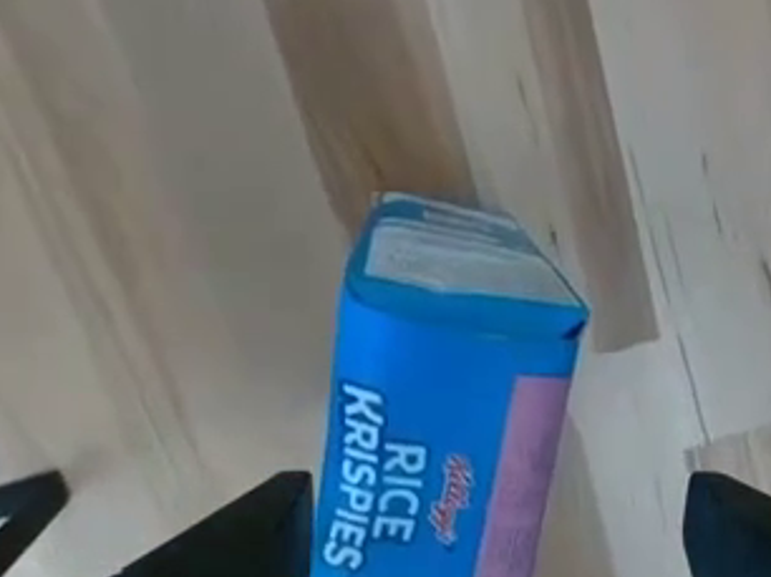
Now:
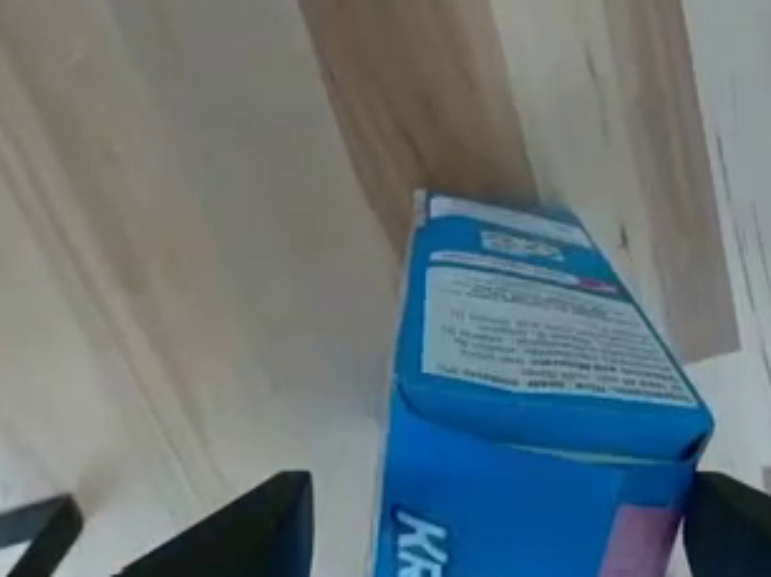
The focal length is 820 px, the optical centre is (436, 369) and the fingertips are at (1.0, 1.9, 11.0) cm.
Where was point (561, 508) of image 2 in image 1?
[473, 378]
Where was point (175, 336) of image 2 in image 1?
[161, 325]
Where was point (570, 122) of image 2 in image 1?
[505, 138]
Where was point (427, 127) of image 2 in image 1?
[384, 144]
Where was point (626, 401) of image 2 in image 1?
[526, 301]
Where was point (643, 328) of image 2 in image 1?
[548, 268]
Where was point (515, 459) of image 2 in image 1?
[436, 337]
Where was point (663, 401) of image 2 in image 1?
[555, 302]
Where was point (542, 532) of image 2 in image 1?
[459, 399]
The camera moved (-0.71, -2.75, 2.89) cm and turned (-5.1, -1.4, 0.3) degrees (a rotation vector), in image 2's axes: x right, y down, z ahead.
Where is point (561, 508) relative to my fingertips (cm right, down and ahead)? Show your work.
Same point in image 1: (473, 378)
Lens distortion: small
With the camera's turn undone = (473, 378) rotated by (5.1, 1.4, -0.3) degrees = (493, 305)
Disparity in y = 305 − 508 = -203 px
Pixels from centre = 305 − 369 = -64 px
Depth = (focal length × move down − pixels from centre × move ahead) / disparity = (820 × (-2.75) − (-64) × 2.89) / (-203) = (-2255 − (-184.96)) / (-203) = -2070.04 / (-203) = 10.2 cm
Right of the camera = (x − centre x) × depth / focal length = (561 − 436) × 10.2 / 820 = 1.6 cm
Down from the camera = (y − centre y) × depth / focal length = (508 − 369) × 10.2 / 820 = 1.7 cm
Offset = (right, down, depth) − fingertips = (1.6, 1.7, 10.2) − (1.0, 1.9, 11.0) = (0.6, -0.2, -0.8) cm
Between the fingers? yes
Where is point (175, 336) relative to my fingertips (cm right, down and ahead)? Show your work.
Same point in image 1: (161, 325)
Lens distortion: small
With the camera's turn undone = (161, 325) rotated by (5.1, 1.4, -0.3) degrees = (180, 253)
Disparity in y = 253 − 336 = -83 px
Pixels from centre = 253 − 369 = -116 px
Depth = (focal length × move down − pixels from centre × move ahead) / disparity = (820 × (-2.75) − (-116) × 2.89) / (-83) = (-2255 − (-335.24)) / (-83) = -1919.76 / (-83) = 23.1 cm
Right of the camera = (x − centre x) × depth / focal length = (175 − 436) × 23.1 / 820 = -7.4 cm
Down from the camera = (y − centre y) × depth / focal length = (336 − 369) × 23.1 / 820 = -0.9 cm
Offset = (right, down, depth) − fingertips = (-7.4, -0.9, 23.1) − (1.0, 1.9, 11.0) = (-8.4, -2.8, 12.1) cm
Between the fingers? no
